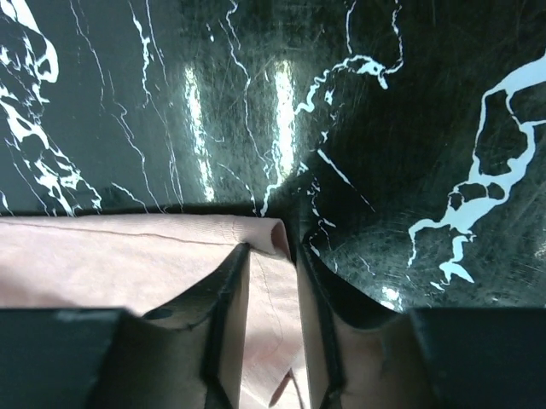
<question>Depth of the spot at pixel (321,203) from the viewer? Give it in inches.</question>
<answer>about 5 inches</answer>
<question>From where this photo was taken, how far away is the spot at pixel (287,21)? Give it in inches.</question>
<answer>about 4 inches</answer>
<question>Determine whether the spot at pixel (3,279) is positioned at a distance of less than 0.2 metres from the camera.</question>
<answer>no</answer>
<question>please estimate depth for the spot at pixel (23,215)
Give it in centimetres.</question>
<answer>about 24 centimetres</answer>
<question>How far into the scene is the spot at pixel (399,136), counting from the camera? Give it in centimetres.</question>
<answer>about 11 centimetres</answer>
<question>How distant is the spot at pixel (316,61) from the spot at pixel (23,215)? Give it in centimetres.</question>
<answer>about 24 centimetres</answer>
